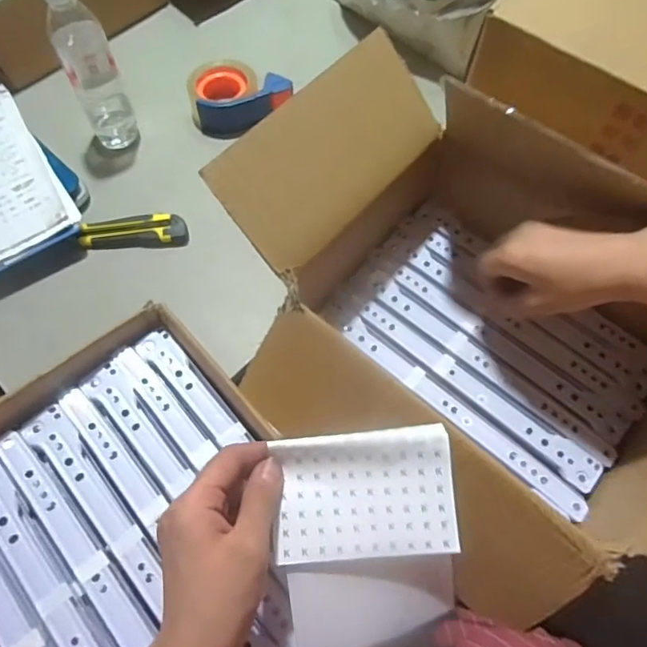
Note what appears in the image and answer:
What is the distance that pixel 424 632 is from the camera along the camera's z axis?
0.388 meters

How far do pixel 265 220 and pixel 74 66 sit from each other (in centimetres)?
37.9

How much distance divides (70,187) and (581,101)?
0.585 meters

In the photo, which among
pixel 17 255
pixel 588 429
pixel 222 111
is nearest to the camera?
pixel 588 429

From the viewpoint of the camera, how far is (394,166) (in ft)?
1.583

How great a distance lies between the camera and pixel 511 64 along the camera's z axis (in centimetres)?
42.9

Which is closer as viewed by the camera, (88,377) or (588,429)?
(88,377)

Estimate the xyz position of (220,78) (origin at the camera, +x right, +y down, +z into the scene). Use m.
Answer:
(-0.150, -0.359, 0.714)

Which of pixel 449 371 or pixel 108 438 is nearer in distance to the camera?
pixel 108 438

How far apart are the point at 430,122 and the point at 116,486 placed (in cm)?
43.9

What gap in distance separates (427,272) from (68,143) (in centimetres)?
54.2

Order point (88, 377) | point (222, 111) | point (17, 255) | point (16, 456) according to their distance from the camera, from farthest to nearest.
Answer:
point (222, 111) → point (17, 255) → point (88, 377) → point (16, 456)

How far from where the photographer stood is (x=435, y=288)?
0.554m

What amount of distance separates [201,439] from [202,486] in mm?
126

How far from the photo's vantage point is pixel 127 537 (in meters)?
0.397

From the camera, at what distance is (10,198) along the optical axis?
2.024ft

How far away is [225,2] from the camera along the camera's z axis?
0.892m

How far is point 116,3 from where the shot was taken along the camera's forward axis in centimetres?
78.7

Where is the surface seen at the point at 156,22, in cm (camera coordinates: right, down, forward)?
(-28.5, -51.7, 82.7)

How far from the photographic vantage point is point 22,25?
2.387 ft

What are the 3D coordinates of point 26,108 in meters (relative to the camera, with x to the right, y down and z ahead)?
(-0.430, -0.312, 0.695)

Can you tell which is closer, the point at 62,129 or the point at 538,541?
the point at 538,541

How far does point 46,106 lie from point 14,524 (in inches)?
23.84
